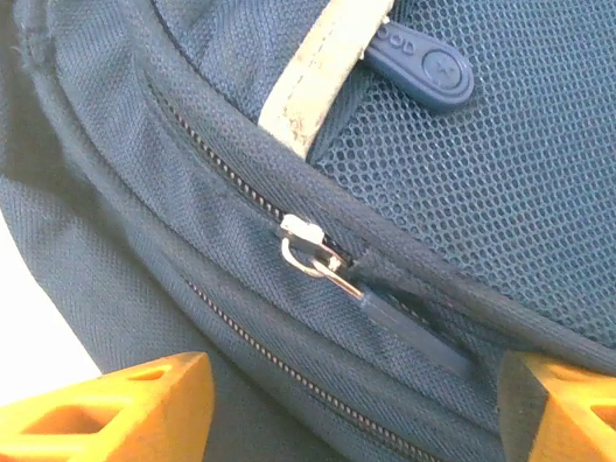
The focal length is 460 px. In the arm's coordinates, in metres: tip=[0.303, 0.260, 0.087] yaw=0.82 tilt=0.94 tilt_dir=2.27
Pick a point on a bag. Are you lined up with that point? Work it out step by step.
Bag: pixel (547, 214)
Spot straight below the gripper: (357, 374)
Offset right in the image ≈ 0.036 m
Offset up in the image ≈ 0.029 m
Image right, in the arm's axes = (cos(yaw), sin(yaw)) = (cos(0.82), sin(0.82)) = (0.682, 0.731)
Image up, in the arm's axes = (-sin(yaw), cos(yaw)) = (-0.731, 0.682)
Move = offset right * image right + offset up * image up = 0.036 * (0.682, 0.731) + 0.029 * (-0.731, 0.682) = (0.003, 0.046) m
Target = tip + move = (0.303, 0.260) + (0.003, 0.046) = (0.306, 0.306) m
Length of the move = sqrt(0.003^2 + 0.046^2) = 0.046 m
Lined up (within 0.02 m)? 0.046 >= 0.02, so no
